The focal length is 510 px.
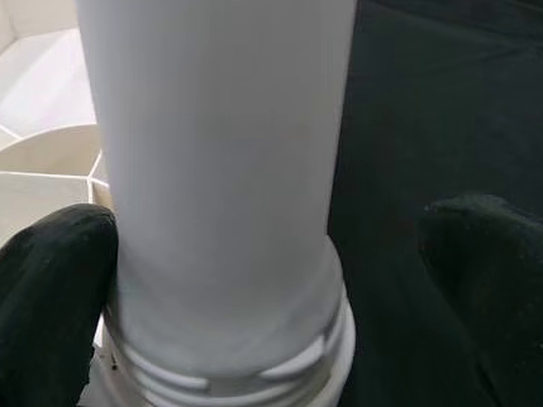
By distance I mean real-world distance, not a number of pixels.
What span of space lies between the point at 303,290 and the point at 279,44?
0.138ft

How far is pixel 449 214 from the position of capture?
3.53 inches

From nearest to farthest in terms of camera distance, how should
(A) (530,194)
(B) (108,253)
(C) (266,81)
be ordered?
(C) (266,81)
(B) (108,253)
(A) (530,194)

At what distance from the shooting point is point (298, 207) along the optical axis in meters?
0.074

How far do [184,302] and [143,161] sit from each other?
0.082ft

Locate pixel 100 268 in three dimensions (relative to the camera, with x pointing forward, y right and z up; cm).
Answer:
(8.2, -2.8, -1.1)

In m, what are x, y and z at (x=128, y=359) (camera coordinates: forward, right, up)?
(0.087, -0.025, -0.027)

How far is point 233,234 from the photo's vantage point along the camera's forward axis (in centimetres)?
7.1

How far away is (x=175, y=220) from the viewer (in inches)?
2.76

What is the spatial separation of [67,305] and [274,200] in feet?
0.106

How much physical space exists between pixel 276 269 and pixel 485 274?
32 mm

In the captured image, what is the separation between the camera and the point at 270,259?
77mm

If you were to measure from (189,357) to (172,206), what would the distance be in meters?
0.028

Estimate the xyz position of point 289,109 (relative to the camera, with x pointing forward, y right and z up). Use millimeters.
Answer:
(65, 2, 12)

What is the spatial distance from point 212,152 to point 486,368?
0.167ft

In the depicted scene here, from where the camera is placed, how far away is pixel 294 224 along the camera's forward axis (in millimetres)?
76

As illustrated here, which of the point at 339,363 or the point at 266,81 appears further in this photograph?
the point at 339,363

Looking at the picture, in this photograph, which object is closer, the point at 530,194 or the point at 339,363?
the point at 339,363

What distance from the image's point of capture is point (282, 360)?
0.085m

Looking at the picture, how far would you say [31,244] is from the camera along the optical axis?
7.3 centimetres

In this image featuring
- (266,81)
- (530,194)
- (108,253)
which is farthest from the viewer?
(530,194)

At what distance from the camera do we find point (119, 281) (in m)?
0.085

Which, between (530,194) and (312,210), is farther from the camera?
(530,194)
